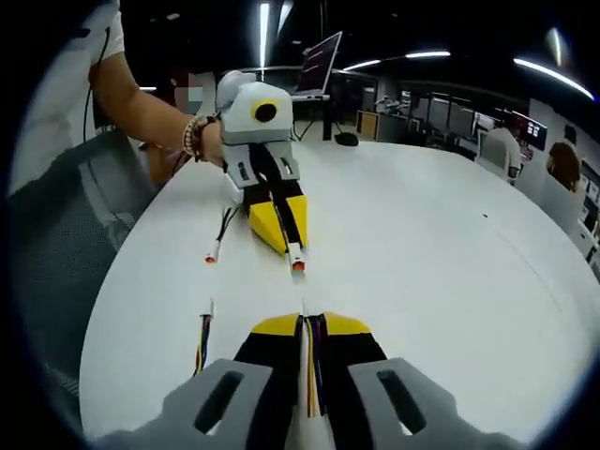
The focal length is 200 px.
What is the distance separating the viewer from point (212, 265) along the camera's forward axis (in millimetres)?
176

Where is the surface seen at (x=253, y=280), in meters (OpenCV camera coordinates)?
(-0.046, 0.045, 0.164)

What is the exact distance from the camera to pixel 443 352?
3.99 inches

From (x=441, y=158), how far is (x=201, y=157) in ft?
2.499

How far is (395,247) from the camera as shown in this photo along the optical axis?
0.199m

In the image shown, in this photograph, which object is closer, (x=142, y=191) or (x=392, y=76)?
(x=142, y=191)

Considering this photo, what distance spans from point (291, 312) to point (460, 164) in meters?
0.824

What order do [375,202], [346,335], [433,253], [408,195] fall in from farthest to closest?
1. [408,195]
2. [375,202]
3. [433,253]
4. [346,335]

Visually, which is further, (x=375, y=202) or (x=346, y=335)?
(x=375, y=202)

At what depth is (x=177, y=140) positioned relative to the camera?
235 mm

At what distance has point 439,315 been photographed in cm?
12.9

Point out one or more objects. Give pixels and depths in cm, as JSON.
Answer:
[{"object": "red-and-white connector", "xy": [297, 265], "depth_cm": 16.7}, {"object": "laptop", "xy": [318, 62], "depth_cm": 53.2}]

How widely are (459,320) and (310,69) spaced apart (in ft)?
2.797

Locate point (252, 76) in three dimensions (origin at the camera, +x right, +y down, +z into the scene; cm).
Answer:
(-6.0, -17.1, 16.8)

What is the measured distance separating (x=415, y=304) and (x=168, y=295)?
0.715 feet

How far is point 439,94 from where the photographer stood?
316.0cm

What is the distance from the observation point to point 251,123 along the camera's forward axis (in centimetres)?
17.6

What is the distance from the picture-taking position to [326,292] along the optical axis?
0.156 m
